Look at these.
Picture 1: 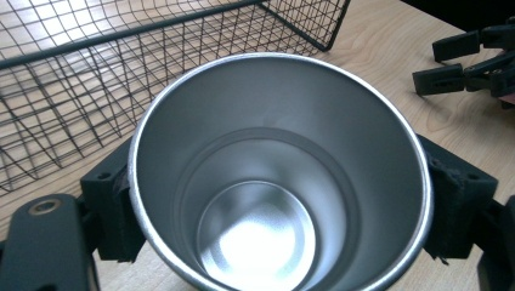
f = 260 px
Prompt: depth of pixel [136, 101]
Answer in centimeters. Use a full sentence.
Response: The camera is separated from pixel [136, 101] by 21.0 centimeters.

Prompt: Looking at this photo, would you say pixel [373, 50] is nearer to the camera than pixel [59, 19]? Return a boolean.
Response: false

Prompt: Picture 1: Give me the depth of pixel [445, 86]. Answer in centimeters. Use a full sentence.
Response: Along the camera's viewing axis, pixel [445, 86] is 23.8 centimeters out.

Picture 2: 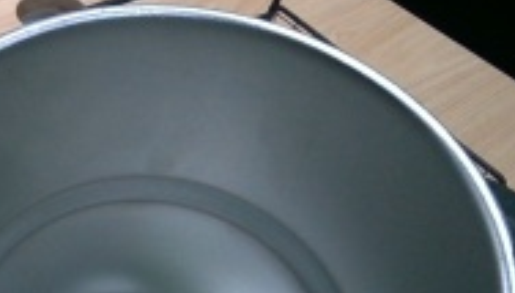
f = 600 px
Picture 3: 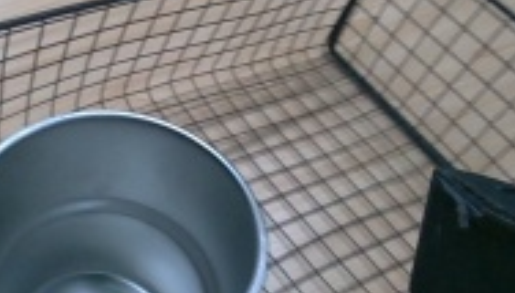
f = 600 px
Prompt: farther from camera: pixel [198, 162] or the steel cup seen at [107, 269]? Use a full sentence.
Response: Out of pixel [198, 162] and the steel cup seen at [107, 269], the one further from the camera is the steel cup seen at [107, 269].

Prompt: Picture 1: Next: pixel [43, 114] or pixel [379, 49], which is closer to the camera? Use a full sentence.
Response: Of pixel [43, 114] and pixel [379, 49], the lower depth value goes to pixel [43, 114].

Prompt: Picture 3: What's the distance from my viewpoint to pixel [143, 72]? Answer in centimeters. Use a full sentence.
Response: The depth at pixel [143, 72] is 30.3 centimeters.

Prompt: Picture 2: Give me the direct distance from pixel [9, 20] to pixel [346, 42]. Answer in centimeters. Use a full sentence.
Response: Pixel [9, 20] and pixel [346, 42] sit about 24.2 centimeters from each other.

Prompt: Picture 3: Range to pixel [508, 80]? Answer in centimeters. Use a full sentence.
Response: Seen from the camera, pixel [508, 80] lies at a depth of 39.9 centimeters.

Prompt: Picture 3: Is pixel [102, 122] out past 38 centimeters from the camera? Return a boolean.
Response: false

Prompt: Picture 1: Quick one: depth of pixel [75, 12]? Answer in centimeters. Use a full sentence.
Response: The estimated depth of pixel [75, 12] from the camera is 27.7 centimeters.

